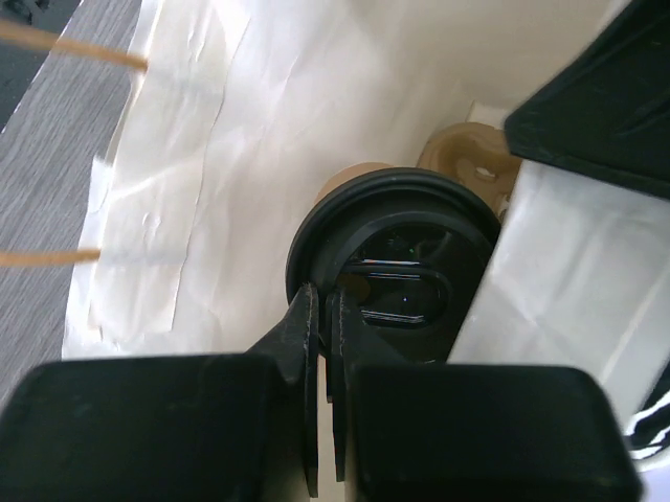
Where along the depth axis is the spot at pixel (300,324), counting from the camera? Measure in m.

0.106 m

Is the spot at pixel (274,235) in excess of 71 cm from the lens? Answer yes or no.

no

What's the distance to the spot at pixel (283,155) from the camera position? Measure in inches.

10.8 in

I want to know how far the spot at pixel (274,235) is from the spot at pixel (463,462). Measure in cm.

26.3 cm

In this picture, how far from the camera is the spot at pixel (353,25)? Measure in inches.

10.3 in

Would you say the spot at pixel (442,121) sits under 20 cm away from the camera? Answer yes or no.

no

